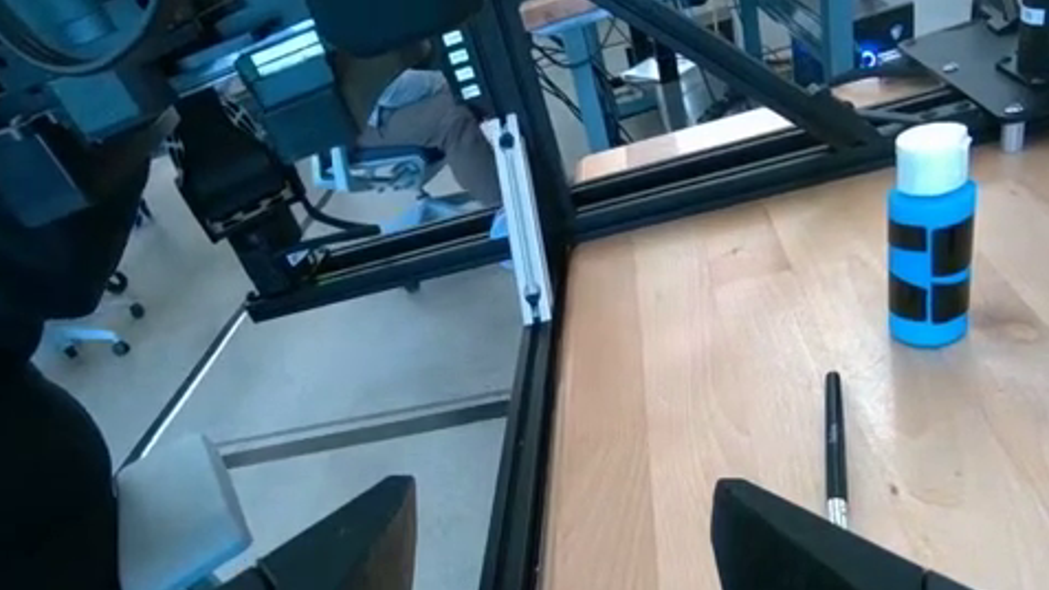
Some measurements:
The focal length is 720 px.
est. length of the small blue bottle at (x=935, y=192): 10.1 cm.
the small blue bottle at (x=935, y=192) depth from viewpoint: 30.0 cm.
